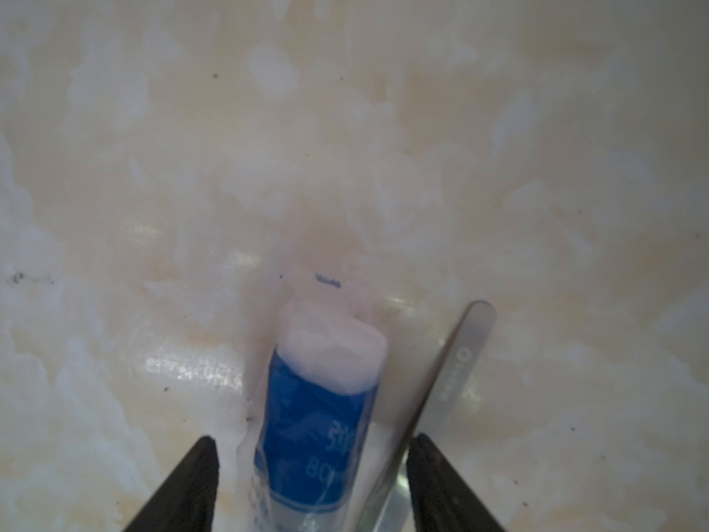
the small blue-labelled white bottle at (315,405) z-depth = 8 centimetres
estimated depth of the surface at (421,461) = 9 centimetres
the metal tweezers at (450,366) camera range = 12 centimetres
camera depth of the surface at (477,530) = 7 centimetres
